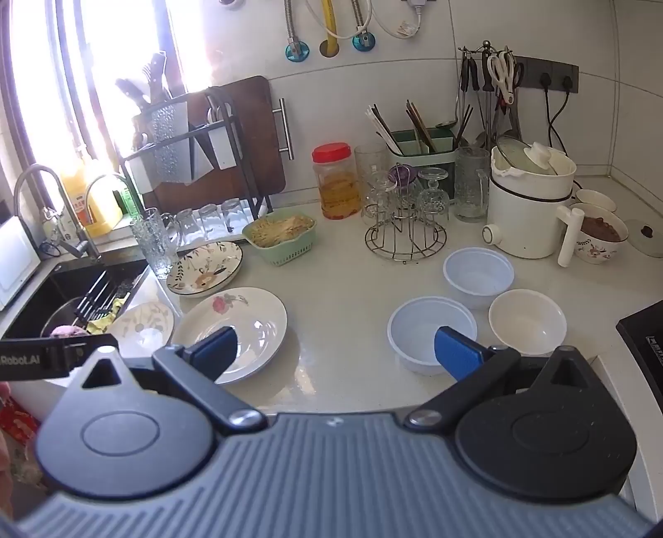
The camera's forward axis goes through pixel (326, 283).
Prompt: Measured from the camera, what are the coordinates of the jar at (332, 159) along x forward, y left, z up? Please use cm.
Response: (67.4, 0.8, 21.4)

